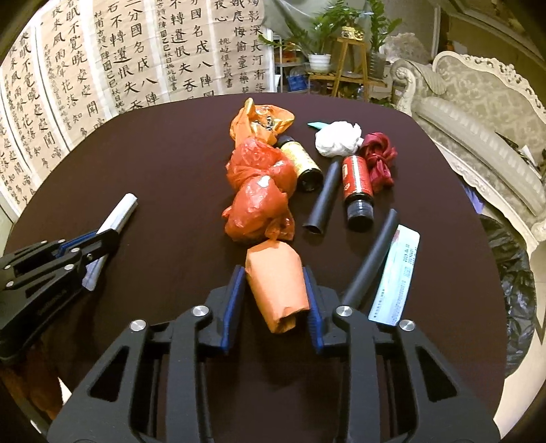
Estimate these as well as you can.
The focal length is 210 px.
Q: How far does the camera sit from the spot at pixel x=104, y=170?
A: 22.7 centimeters.
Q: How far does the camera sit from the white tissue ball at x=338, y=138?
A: 18.6 centimeters.
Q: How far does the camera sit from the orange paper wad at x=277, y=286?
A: 10.0 centimeters.
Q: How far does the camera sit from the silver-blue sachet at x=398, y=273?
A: 11.6 centimeters.
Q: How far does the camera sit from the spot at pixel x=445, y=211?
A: 15.6 centimeters.
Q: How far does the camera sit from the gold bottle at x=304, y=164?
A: 16.5 centimeters.
